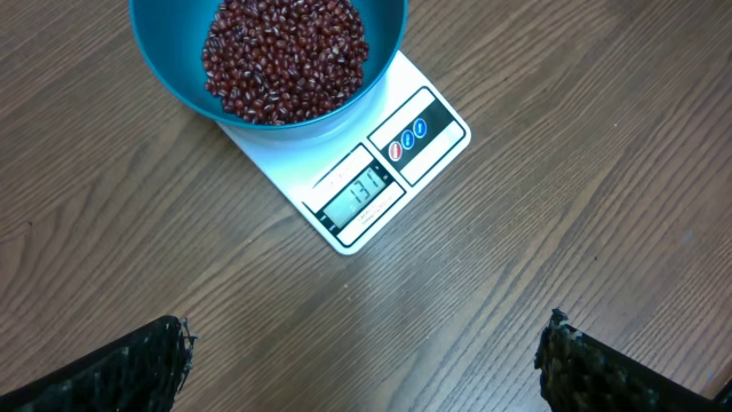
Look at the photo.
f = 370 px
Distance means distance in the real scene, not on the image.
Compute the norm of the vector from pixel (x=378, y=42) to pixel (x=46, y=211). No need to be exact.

about 0.30 m

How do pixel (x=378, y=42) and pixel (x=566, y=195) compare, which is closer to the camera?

pixel (x=378, y=42)

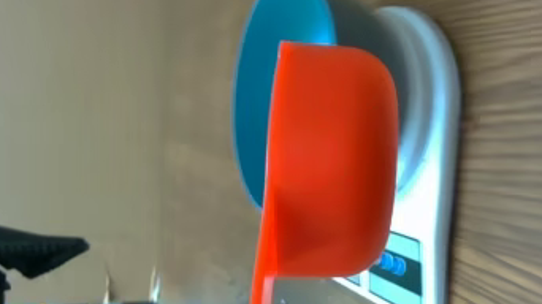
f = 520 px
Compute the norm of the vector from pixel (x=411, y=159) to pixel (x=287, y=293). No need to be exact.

about 0.28 m

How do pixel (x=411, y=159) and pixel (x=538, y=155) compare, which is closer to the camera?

pixel (x=538, y=155)

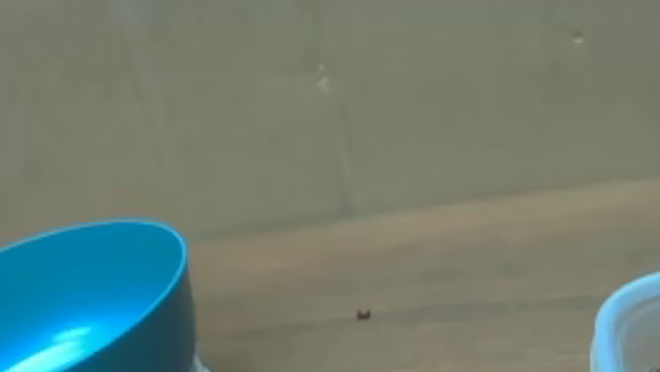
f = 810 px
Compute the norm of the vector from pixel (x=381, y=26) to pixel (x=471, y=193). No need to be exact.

about 0.15 m

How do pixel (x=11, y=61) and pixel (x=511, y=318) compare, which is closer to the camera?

pixel (x=511, y=318)

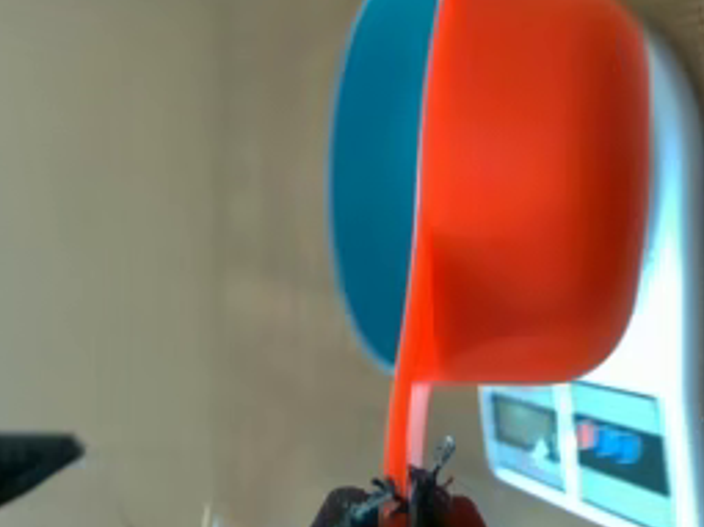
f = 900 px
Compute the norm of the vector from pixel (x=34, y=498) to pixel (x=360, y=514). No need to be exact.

about 1.09 m

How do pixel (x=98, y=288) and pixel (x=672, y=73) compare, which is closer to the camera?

pixel (x=672, y=73)

